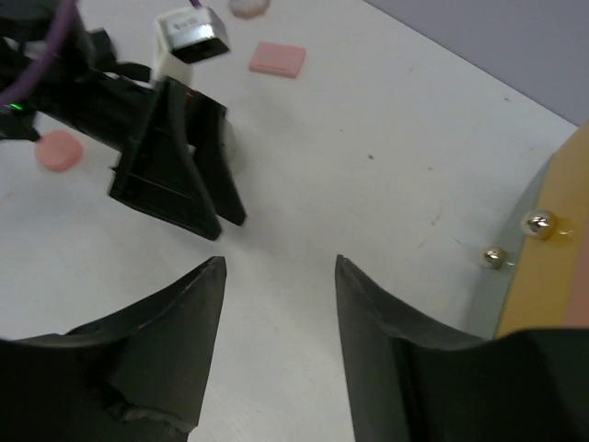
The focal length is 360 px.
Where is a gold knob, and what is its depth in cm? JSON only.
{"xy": [538, 223], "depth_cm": 25.3}
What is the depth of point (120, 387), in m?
0.06
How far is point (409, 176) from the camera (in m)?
0.44
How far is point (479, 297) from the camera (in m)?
0.38
